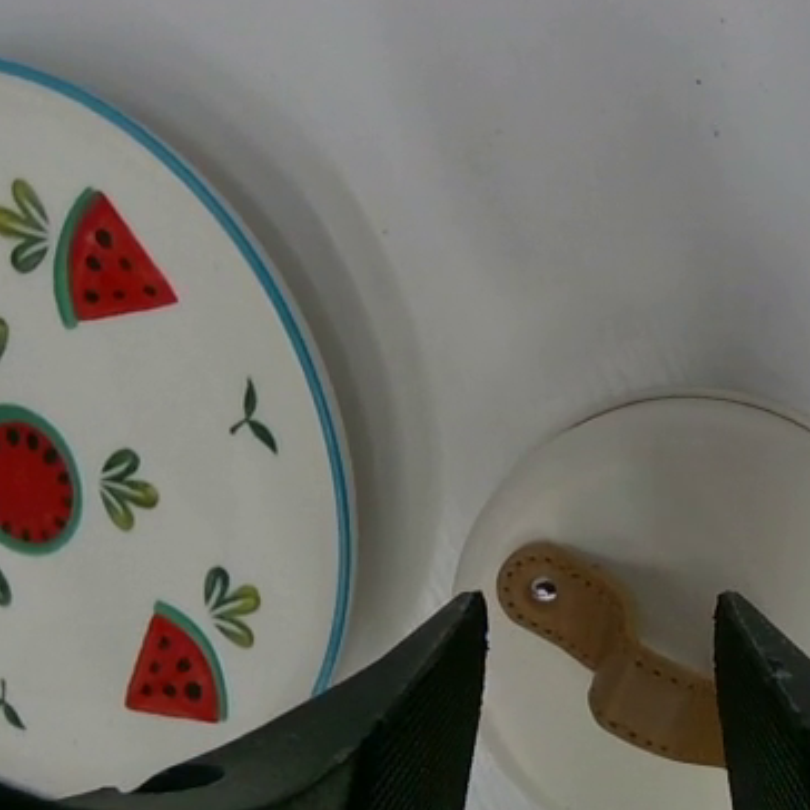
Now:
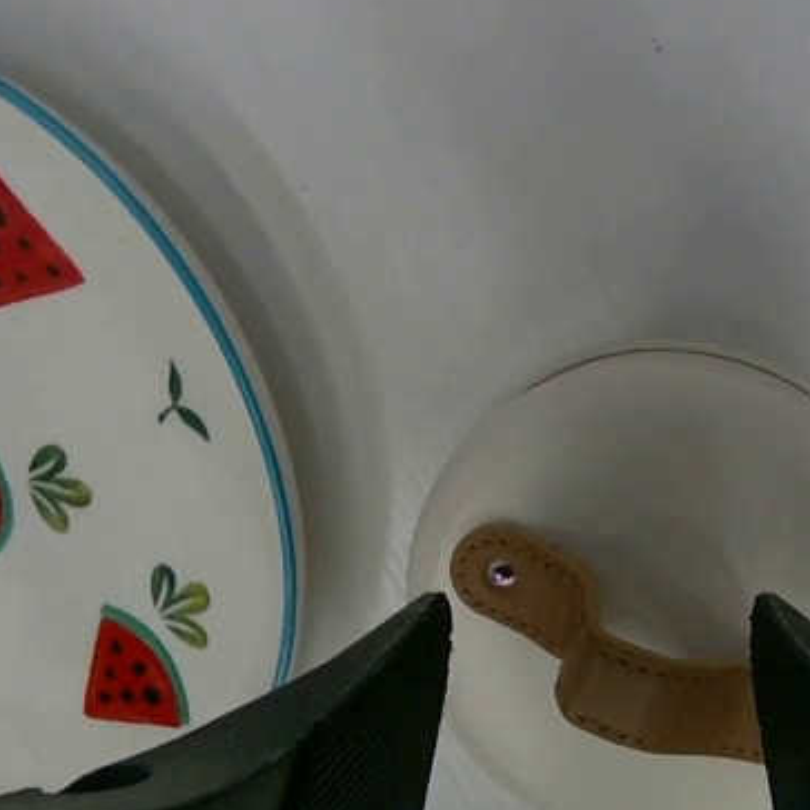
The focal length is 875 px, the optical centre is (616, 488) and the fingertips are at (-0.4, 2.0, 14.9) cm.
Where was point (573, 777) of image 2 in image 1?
[597, 784]
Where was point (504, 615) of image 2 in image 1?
[543, 628]
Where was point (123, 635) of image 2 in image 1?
[172, 631]
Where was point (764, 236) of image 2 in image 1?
[797, 302]
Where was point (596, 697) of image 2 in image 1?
[628, 705]
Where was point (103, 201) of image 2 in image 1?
[205, 231]
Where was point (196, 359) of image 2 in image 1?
[273, 378]
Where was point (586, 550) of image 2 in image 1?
[623, 571]
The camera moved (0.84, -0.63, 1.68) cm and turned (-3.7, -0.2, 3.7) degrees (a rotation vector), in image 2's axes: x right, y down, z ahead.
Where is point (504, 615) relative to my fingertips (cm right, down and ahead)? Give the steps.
Match in image 1: (543, 628)
Lens distortion: small
Corrected for the turn = (543, 628) rotated by (3.7, 0.2, -3.7) degrees = (554, 575)
Shift in x = 554 - 504 = 50 px
Pixels from centre = 554 - 616 = -62 px
Depth = (focal length * move right - pixels from centre * move ahead) / shift = (875 * 0.84 - (-62) * 1.68) / 50 = (735 - (-104.16)) / 50 = 839.16 / 50 = 16.8 cm
Right of the camera = (x - centre x) * depth / focal length = (504 - 616) * 16.8 / 875 = -2.2 cm
Down from the camera = (y - centre y) * depth / focal length = (615 - 488) * 16.8 / 875 = 2.4 cm
Offset = (right, down, depth) - fingertips = (-2.2, 2.4, 16.8) - (-0.4, 2.0, 14.9) = (-1.8, 0.4, 1.9) cm
If I closed now, would that point be between the fingertips? maybe
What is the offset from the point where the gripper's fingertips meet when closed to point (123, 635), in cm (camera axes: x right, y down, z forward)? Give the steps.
Match in image 1: (172, 631)
Lens distortion: small
Corrected for the turn = (172, 631) rotated by (3.7, 0.2, -3.7) degrees = (188, 601)
Shift in x = 188 - 123 = 65 px
Pixels from centre = 188 - 616 = -428 px
Depth = (focal length * move right - pixels from centre * move ahead) / shift = (875 * 0.84 - (-428) * 1.68) / 65 = (735 - (-719.04)) / 65 = 1454.04 / 65 = 22.4 cm
Right of the camera = (x - centre x) * depth / focal length = (123 - 616) * 22.4 / 875 = -12.6 cm
Down from the camera = (y - centre y) * depth / focal length = (635 - 488) * 22.4 / 875 = 3.8 cm
Offset = (right, down, depth) - fingertips = (-12.6, 3.8, 22.4) - (-0.4, 2.0, 14.9) = (-12.2, 1.8, 7.5) cm
If I closed now, would that point be between the fingertips? no
